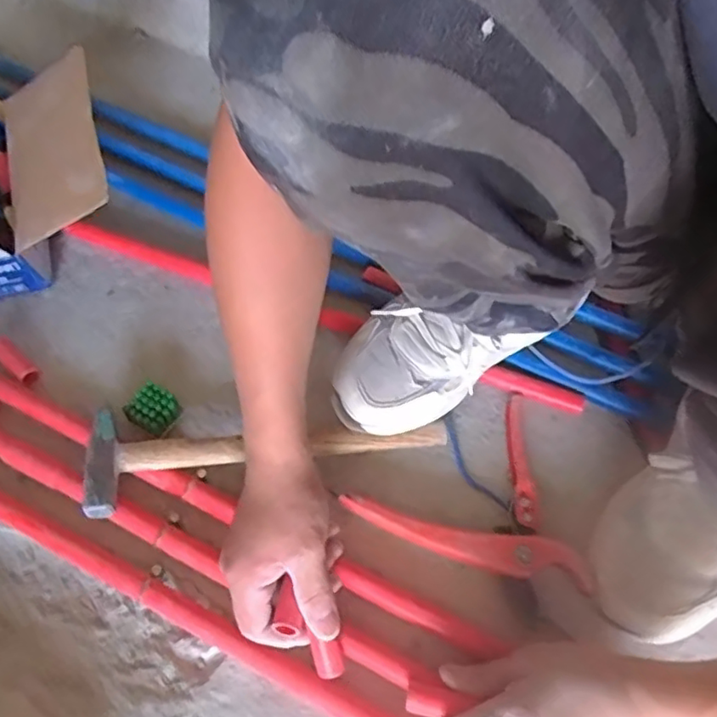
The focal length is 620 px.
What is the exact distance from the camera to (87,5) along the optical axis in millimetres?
913

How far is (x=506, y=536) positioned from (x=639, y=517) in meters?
0.104

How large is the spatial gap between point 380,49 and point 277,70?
0.104 ft

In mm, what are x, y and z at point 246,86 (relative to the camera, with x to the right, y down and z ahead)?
(-33, -80, 181)

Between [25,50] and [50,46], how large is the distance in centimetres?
3.6

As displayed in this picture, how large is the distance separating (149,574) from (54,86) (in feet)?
1.556

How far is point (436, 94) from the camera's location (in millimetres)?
164

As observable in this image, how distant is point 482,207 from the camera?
19.8 centimetres

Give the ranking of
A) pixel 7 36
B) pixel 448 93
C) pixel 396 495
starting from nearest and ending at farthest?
pixel 448 93 → pixel 396 495 → pixel 7 36

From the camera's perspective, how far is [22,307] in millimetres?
637

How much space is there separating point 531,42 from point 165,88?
0.801m

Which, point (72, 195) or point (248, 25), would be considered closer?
point (248, 25)

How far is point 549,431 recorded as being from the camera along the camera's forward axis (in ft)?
1.949

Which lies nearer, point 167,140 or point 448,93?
point 448,93

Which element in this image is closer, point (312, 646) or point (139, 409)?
point (312, 646)

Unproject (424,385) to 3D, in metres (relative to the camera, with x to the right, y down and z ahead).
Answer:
(0.057, 0.023, 0.533)

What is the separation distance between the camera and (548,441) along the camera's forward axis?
59.1cm

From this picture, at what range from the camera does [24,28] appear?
3.007 ft

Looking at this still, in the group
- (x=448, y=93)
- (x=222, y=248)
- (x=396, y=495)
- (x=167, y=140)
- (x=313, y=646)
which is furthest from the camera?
(x=167, y=140)

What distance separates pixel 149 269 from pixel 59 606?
1.105 ft

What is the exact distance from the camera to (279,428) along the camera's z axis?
44.2 centimetres

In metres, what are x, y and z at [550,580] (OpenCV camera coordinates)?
(0.158, 0.183, 0.508)

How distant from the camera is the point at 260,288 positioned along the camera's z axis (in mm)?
412
